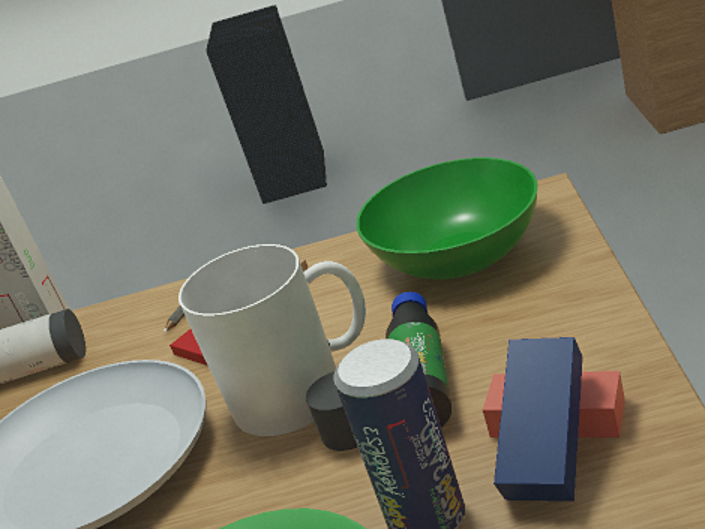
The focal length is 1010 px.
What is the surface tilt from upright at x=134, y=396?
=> 64°
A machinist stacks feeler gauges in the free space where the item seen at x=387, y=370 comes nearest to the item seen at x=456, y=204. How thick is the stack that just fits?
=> 22 cm
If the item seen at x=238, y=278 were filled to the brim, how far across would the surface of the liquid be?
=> 9 cm
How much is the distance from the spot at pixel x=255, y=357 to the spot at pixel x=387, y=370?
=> 19 cm
